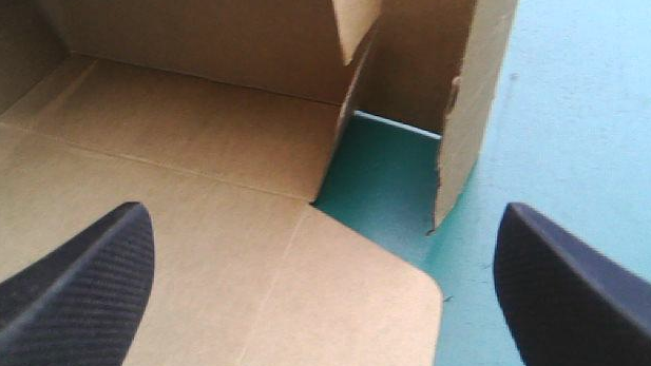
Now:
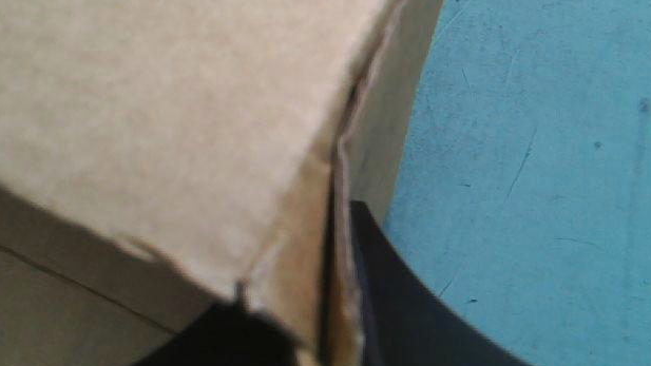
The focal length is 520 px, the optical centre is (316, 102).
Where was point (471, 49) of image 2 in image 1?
hidden
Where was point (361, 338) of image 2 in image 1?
on the gripper
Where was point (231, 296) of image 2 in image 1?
on the gripper
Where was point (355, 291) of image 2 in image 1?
on the gripper
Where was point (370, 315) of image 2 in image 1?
on the gripper
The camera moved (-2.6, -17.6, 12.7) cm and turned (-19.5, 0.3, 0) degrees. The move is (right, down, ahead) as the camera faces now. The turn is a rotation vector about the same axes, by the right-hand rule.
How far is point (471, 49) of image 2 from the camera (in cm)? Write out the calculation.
In image 1: hidden, so can't triangulate
Estimated depth ≈ 31.4 cm
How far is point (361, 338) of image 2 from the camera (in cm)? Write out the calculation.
In image 1: it moves with the camera, so can't triangulate
Estimated depth ≈ 6.9 cm
